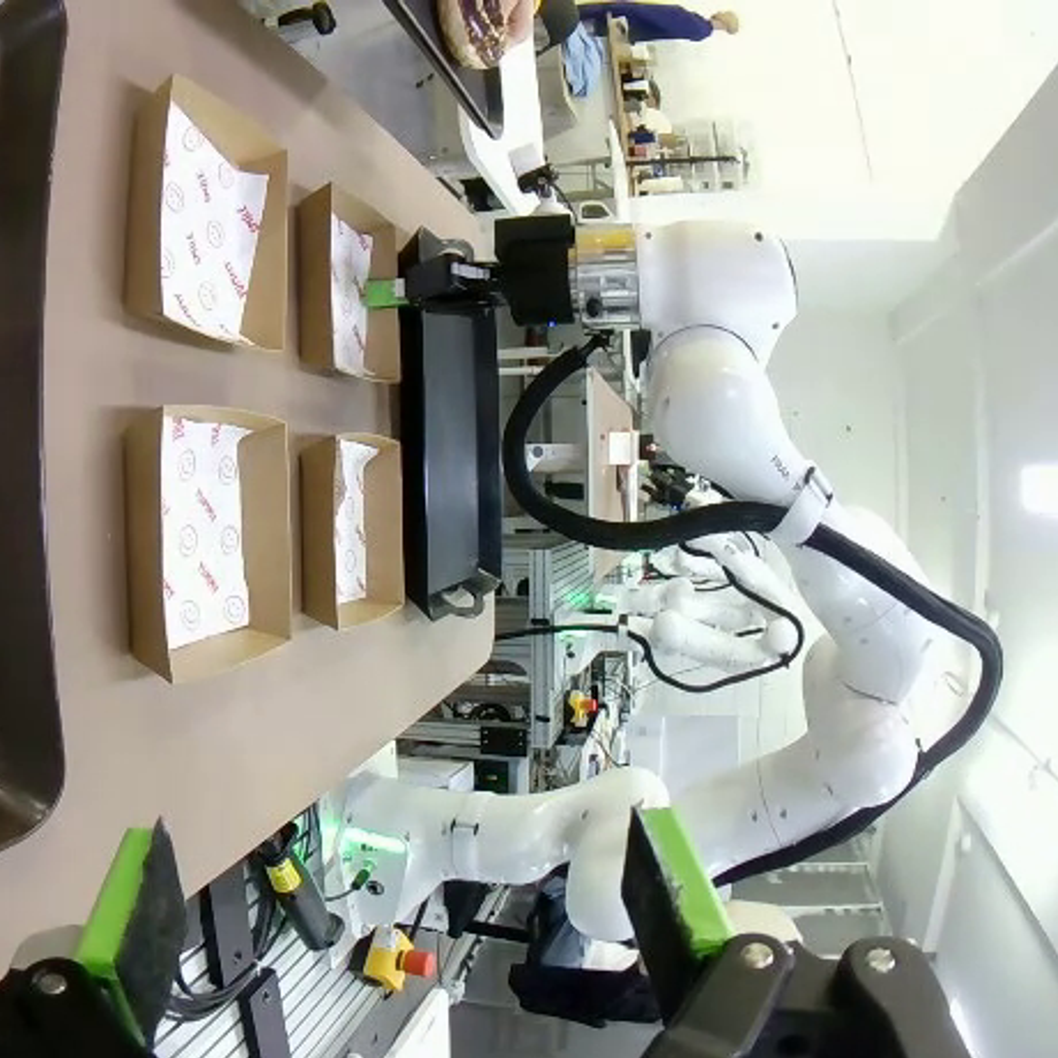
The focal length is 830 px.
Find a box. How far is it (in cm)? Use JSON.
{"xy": [263, 449], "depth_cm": 52.0}
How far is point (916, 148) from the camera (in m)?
3.332
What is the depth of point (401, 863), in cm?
98.3
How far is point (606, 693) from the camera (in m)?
2.884
